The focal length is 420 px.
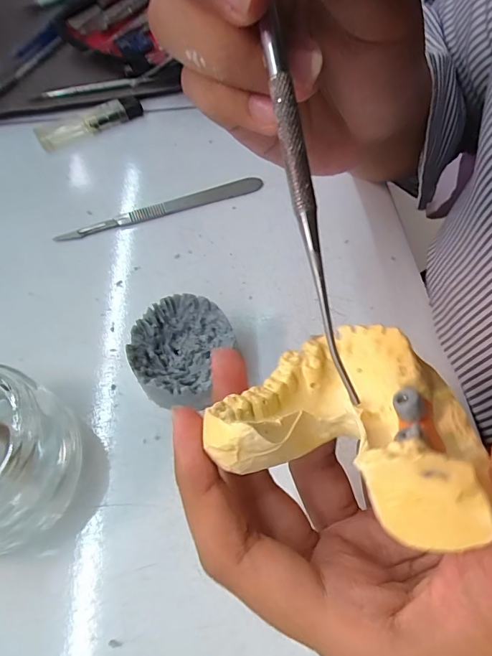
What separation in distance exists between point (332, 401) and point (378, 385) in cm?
1.5

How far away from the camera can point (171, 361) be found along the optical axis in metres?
0.209

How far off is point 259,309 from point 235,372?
0.106 meters

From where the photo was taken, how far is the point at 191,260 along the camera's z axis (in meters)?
0.257

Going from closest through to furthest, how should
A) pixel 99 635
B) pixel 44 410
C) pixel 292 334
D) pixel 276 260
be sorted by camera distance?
pixel 99 635, pixel 44 410, pixel 292 334, pixel 276 260

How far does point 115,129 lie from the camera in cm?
33.1

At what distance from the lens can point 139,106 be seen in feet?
1.102

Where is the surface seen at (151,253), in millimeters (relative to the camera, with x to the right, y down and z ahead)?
(-59, -46, 260)

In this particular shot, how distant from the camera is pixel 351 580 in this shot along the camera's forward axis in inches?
4.48

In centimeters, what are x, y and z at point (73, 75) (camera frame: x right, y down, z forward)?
(-15.5, -22.6, 37.4)

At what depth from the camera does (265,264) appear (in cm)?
25.2

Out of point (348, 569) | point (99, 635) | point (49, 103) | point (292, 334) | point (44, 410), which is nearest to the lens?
point (348, 569)

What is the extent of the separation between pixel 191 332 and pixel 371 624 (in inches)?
5.73

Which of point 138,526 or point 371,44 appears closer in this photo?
point 371,44

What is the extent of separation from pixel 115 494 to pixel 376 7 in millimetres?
201

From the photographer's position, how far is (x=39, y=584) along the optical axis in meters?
0.170

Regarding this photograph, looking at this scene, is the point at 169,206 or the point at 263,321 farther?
the point at 169,206

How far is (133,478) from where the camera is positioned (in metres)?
0.191

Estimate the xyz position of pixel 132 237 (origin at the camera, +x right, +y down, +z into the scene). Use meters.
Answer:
(-0.072, -0.058, 0.264)

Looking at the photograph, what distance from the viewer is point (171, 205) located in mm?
277

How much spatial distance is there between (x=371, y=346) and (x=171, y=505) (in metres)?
0.118

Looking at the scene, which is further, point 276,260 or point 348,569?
point 276,260

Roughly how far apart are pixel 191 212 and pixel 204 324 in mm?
98
